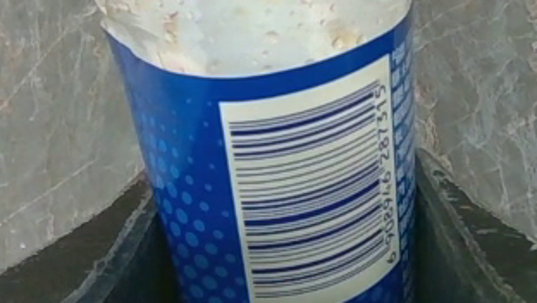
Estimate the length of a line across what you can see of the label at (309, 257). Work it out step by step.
Real size: about 3.4 cm
Edges: (176, 267), (411, 250)
Apparent size = sqrt((411 - 176)^2 + (267 - 250)^2) = 236 px
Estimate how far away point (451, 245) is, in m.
0.10
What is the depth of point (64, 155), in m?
0.38
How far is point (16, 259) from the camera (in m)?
0.37
